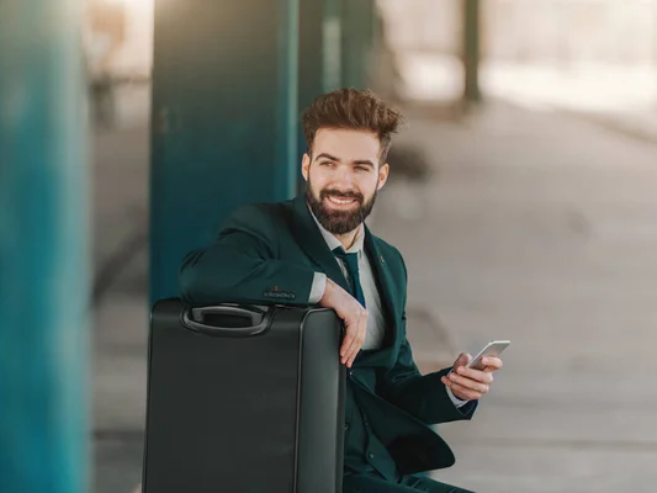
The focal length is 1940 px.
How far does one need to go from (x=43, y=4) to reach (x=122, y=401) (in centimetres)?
550

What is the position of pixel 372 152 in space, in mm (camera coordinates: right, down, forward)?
(93, -197, 4053)

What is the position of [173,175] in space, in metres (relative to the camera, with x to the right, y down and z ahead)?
(-0.50, -0.23, 6.29)

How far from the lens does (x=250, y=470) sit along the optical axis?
3662 mm

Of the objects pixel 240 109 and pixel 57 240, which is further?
pixel 240 109

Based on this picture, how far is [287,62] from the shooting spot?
20.7 feet

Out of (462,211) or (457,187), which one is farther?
(457,187)

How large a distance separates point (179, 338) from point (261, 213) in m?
0.47

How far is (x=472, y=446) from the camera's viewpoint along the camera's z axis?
338 inches

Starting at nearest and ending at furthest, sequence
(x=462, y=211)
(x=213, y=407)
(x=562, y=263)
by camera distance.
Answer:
1. (x=213, y=407)
2. (x=562, y=263)
3. (x=462, y=211)

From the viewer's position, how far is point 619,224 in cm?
2322

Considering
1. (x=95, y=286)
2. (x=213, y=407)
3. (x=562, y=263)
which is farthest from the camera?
(x=562, y=263)

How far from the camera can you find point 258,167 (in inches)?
247

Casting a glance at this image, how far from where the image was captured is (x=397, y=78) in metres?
62.6

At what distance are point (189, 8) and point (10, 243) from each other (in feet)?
8.09

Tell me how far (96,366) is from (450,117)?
45487 mm

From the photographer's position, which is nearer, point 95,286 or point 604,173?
point 95,286

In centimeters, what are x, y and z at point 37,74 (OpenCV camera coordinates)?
(-61, -36, 407)

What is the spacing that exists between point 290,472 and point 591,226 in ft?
64.6

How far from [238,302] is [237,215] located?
355mm

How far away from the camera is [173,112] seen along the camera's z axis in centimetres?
623

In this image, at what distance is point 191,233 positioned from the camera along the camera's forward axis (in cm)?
630

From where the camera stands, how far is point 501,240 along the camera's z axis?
20.7 meters
